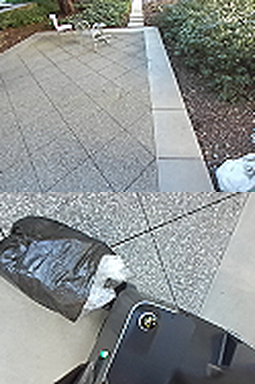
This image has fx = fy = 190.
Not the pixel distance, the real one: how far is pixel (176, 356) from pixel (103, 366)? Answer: ~0.236 m.
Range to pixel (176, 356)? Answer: ~0.589 m.
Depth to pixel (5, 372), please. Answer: ~0.707 m.
